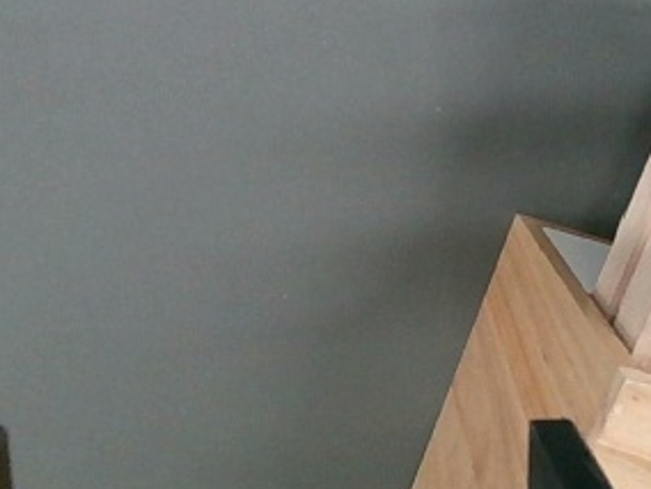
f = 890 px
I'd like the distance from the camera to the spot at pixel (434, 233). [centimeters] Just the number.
56.4

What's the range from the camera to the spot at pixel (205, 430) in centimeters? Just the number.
61.4

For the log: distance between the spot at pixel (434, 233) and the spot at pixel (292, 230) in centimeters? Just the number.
9.0

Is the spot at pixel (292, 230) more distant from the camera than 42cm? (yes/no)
yes

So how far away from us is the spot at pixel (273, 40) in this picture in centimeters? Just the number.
51.9

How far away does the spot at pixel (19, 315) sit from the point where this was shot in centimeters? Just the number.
58.4

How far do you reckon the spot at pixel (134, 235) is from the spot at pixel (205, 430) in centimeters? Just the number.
14.5

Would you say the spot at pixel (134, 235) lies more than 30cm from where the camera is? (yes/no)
yes

